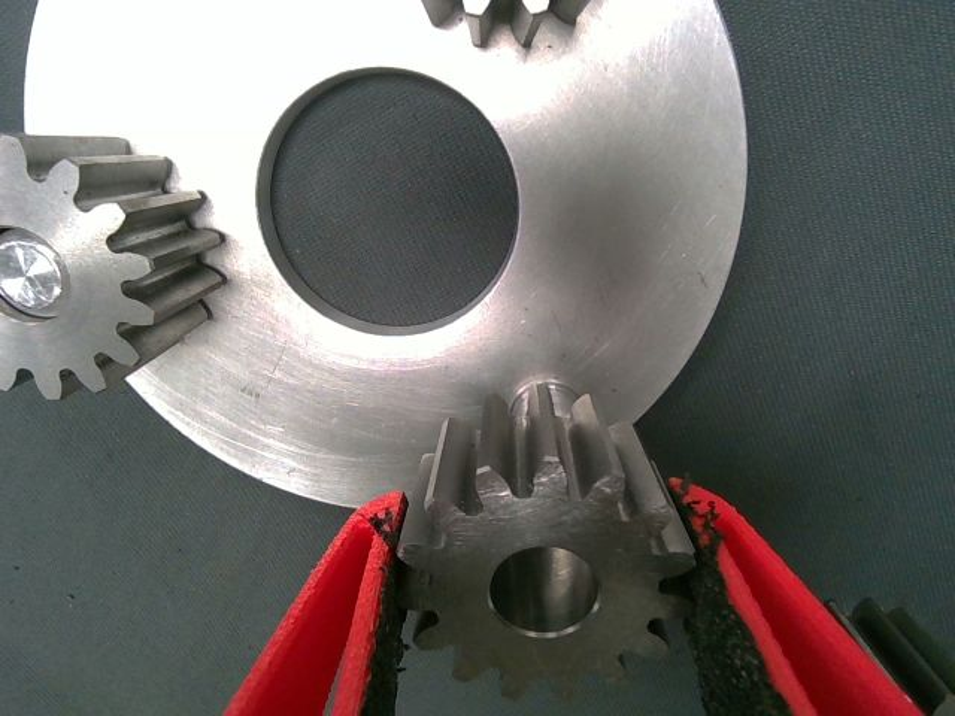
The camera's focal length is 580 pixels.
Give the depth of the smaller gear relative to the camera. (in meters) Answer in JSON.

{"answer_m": 0.085}

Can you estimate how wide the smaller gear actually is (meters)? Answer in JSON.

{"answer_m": 0.038}

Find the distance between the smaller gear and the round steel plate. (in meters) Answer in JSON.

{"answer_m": 0.064}

